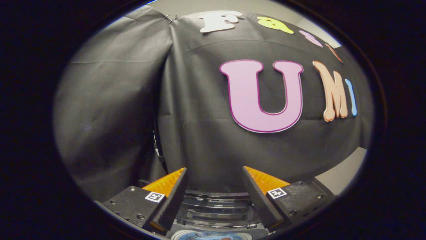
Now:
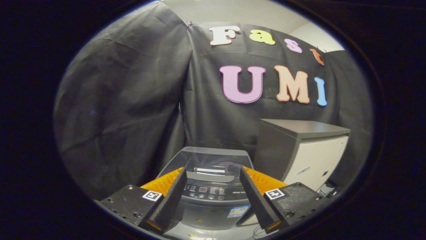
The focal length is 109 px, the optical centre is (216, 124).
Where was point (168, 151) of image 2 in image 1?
hidden
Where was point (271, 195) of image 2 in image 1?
on the gripper
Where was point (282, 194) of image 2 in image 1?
on the gripper
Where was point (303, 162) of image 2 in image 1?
out of view
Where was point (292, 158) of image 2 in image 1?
out of view
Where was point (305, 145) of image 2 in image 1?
out of view
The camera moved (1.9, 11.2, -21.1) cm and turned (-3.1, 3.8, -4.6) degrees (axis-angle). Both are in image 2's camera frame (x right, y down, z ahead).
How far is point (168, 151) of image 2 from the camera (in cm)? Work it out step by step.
In image 1: hidden, so can't triangulate
Estimated depth ≈ 57.2 cm
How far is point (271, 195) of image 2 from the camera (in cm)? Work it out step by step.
In image 1: it moves with the camera, so can't triangulate
Estimated depth ≈ 6.2 cm
